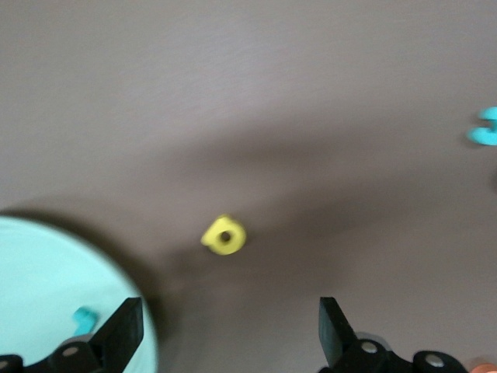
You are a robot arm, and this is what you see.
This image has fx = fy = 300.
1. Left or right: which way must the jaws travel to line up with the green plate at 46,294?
Left.
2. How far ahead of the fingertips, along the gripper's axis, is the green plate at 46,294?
5.4 cm.
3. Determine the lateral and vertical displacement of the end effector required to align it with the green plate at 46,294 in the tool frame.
Left by 14.1 cm, down by 2.0 cm.
